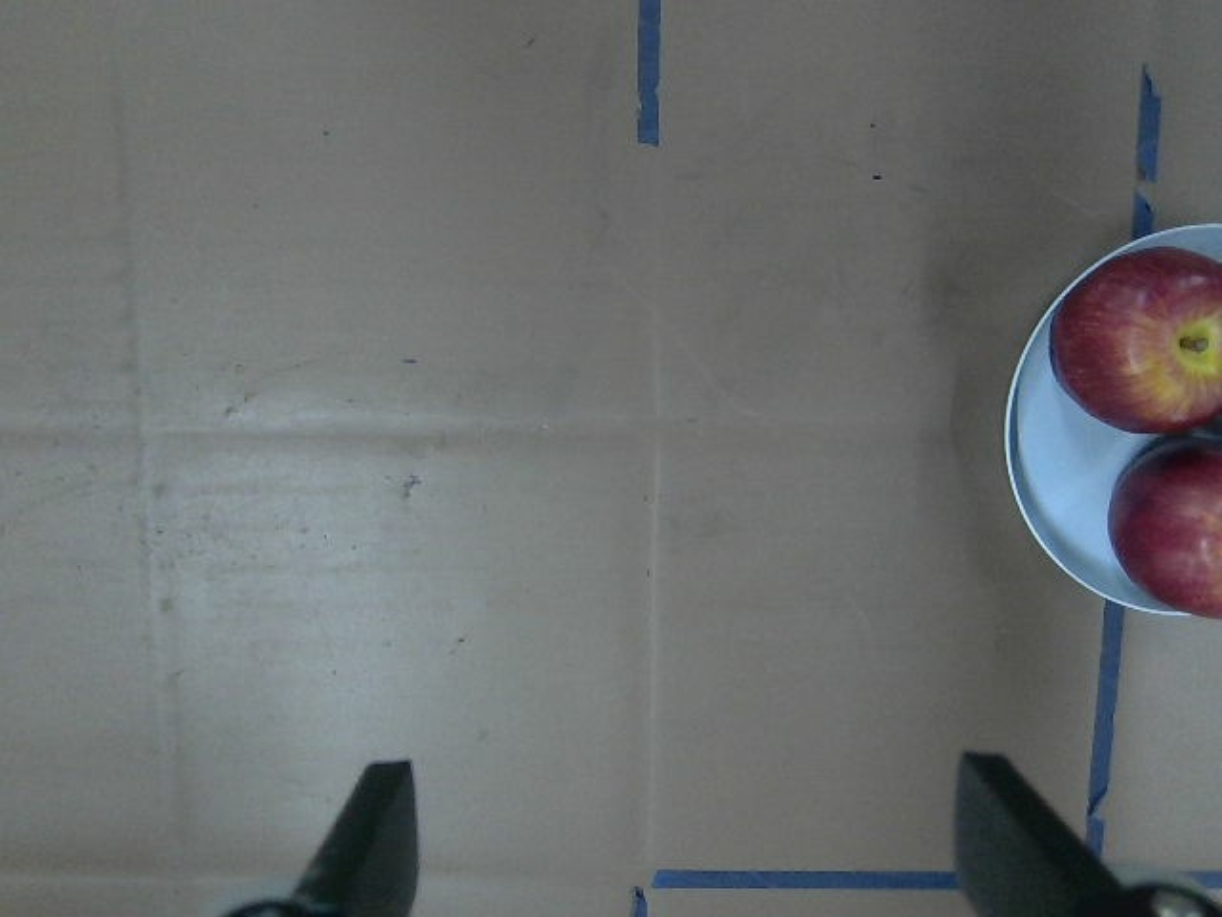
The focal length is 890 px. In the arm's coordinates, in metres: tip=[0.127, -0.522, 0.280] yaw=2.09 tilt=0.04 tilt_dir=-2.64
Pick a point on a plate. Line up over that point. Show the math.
Plate: at (1066, 459)
Going straight down, the gripper lands at: (644, 544)
Gap right in the image ≈ 0.202 m
Gap up in the image ≈ 0.039 m
Image right, in the arm's axes = (cos(yaw), sin(yaw)) = (cos(2.09), sin(2.09)) = (-0.496, 0.868)
Image up, in the arm's axes = (-sin(yaw), cos(yaw)) = (-0.868, -0.496)
Move = gap right × image right + gap up × image up = 0.202 × (-0.496, 0.868) + 0.039 × (-0.868, -0.496) = (-0.134, 0.156) m
New position = tip + move = (0.127, -0.522) + (-0.134, 0.156) = (-0.007, -0.366) m
Distance to move = √((-0.134)² + 0.156²) = 0.206 m
Lined up already (within 0.02 m)? 0.206 ≥ 0.02, so no
